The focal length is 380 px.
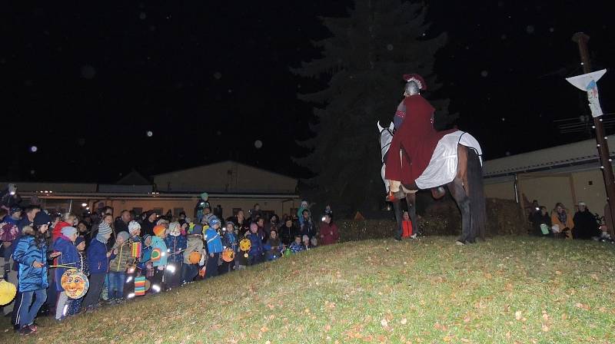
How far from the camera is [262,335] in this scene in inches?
203

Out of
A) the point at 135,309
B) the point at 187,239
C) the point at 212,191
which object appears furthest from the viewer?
the point at 212,191

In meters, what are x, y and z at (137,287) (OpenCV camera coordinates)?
(-4.70, 3.19, 10.59)

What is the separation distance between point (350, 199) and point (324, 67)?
28.2 feet

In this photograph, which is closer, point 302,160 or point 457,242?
point 457,242

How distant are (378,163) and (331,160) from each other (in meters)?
3.28

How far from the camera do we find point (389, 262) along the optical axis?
7.28 meters

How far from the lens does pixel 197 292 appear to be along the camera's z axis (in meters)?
8.27

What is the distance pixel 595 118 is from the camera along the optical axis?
13289 mm

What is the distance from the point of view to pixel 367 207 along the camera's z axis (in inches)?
838

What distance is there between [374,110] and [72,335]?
57.0 feet

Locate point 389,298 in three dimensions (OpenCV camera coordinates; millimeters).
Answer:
(1203, 1858, 5637)

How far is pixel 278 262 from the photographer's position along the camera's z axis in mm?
9562

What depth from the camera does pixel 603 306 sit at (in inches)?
189

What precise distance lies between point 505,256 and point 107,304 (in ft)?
30.1

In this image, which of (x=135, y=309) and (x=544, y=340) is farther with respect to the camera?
(x=135, y=309)

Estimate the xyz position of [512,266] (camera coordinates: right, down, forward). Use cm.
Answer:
(336, 155, 630)

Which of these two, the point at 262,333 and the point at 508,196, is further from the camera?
the point at 508,196

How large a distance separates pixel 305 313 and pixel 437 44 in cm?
2110

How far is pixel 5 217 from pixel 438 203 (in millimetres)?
12662

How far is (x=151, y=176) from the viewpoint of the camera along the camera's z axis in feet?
135

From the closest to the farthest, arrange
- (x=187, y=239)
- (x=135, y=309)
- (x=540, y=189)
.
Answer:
(x=135, y=309) < (x=187, y=239) < (x=540, y=189)

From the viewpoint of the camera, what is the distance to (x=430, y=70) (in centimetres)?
2294
